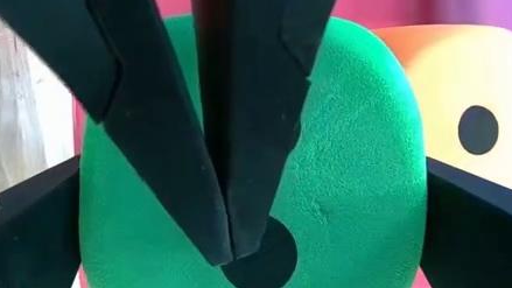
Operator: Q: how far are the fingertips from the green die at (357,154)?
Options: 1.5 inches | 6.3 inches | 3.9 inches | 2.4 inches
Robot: 1.5 inches
